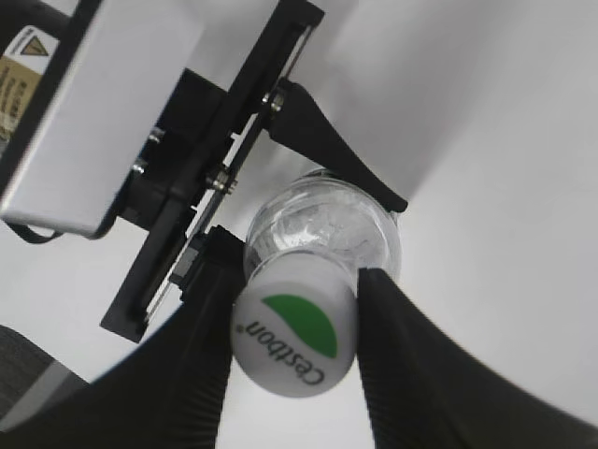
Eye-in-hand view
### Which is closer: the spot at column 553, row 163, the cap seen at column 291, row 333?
The cap seen at column 291, row 333 is in front.

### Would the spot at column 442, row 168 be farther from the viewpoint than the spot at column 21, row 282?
nope

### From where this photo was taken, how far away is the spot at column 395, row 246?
Around 17.1 cm.

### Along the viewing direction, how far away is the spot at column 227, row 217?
The camera is 30.4 cm from the spot at column 227, row 217.

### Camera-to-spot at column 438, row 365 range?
It's 7.6 cm away.

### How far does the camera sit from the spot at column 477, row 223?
About 27.7 cm.

